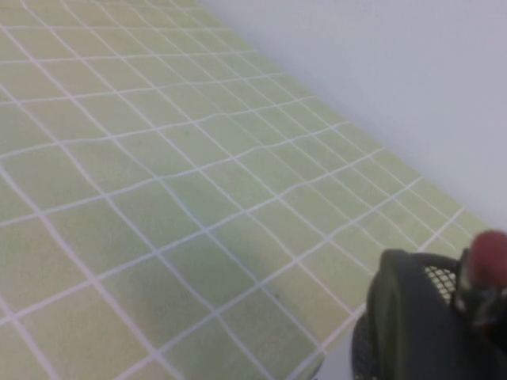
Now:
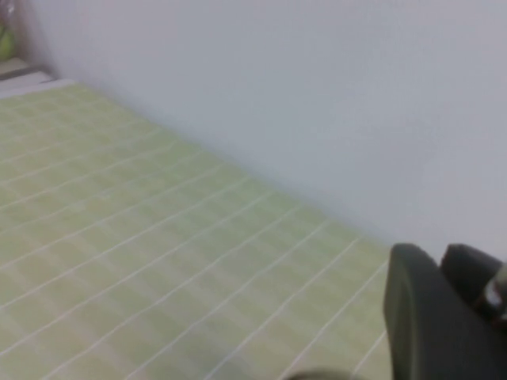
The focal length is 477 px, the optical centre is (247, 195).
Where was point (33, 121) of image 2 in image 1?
out of view
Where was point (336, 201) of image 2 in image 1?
[358, 97]
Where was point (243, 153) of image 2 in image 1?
[249, 21]
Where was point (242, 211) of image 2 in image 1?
[238, 81]
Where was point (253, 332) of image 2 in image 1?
[243, 206]
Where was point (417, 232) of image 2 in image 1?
[457, 148]
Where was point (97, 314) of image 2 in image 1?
[15, 125]
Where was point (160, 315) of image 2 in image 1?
[112, 152]
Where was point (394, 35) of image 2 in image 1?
out of view
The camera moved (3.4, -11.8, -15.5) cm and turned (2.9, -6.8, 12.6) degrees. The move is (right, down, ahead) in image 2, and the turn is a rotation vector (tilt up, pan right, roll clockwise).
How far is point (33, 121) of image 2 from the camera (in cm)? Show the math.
Match in image 1: out of view, so can't triangulate
Depth by eye ≈ 79.5 cm
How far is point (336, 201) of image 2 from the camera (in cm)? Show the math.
Match in image 1: (358, 97)
Lens distortion: small
Corrected for the turn = (358, 97) rotated by (-2.9, 6.8, -12.6) degrees = (395, 90)
Disparity in y = 90 − 201 = -111 px
Pixels from centre = 90 − 195 = -105 px
Depth = (focal length × move down − pixels from centre × move ahead) ÷ disparity = (477 × (-11.8) − (-105) × (-15.5)) ÷ (-111) = (-5628.6 − 1627.5) ÷ (-111) = -7256.1 ÷ (-111) = 65.4 cm
